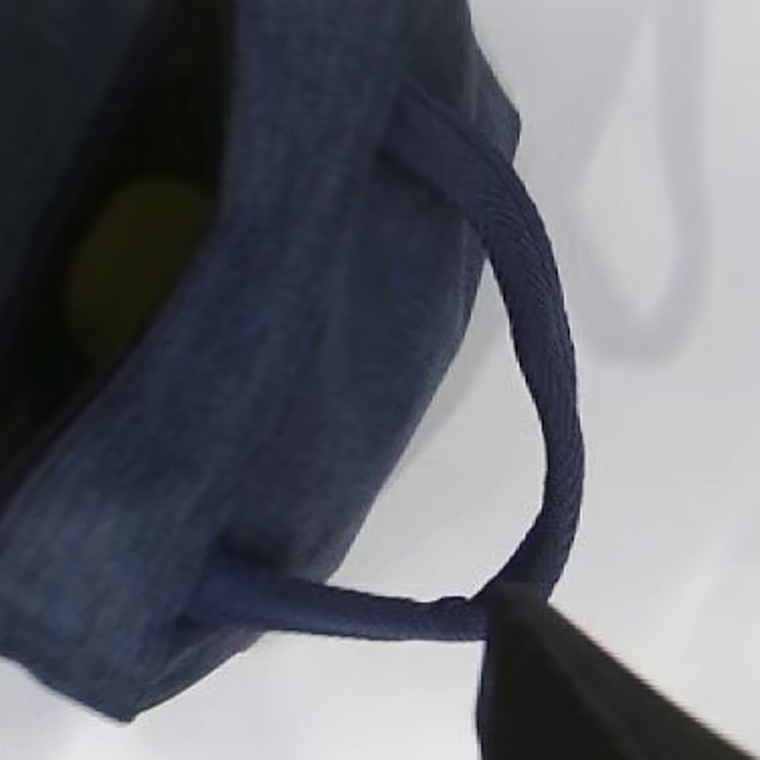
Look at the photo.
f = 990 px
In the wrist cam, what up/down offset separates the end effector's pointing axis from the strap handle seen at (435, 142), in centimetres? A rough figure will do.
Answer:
4 up
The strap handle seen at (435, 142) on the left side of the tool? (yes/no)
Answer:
No.
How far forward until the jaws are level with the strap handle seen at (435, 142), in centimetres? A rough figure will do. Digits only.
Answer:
13
